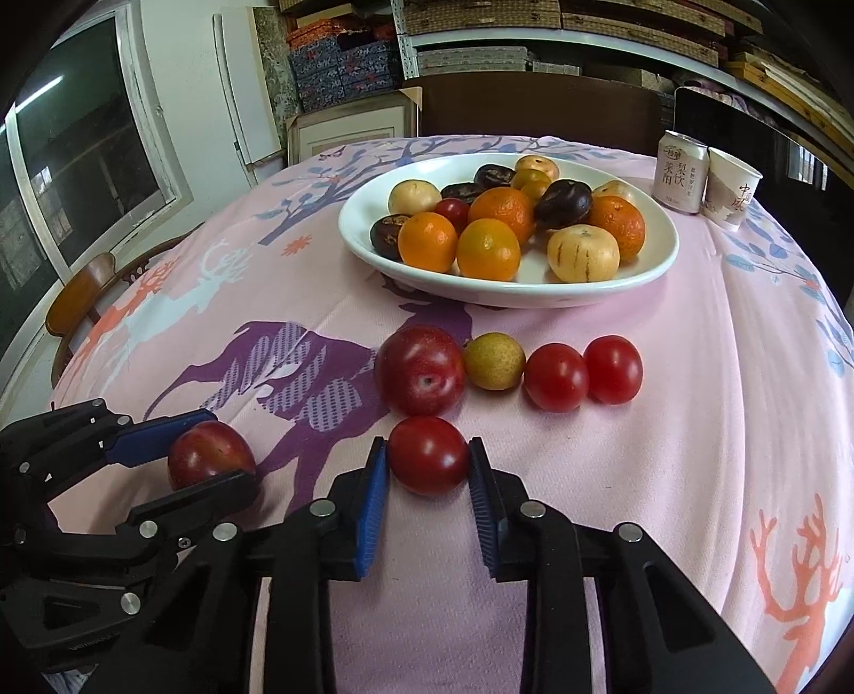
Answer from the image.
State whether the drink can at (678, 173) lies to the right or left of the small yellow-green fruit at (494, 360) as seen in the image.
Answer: Right.
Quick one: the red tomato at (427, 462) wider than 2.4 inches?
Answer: No.
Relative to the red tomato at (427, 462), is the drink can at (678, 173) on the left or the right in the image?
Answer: Right.
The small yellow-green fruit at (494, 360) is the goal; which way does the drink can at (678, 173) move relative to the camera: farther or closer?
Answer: Closer.
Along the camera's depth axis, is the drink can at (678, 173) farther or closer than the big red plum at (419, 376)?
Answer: Farther.
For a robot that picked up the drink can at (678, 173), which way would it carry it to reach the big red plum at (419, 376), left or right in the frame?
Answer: Left.
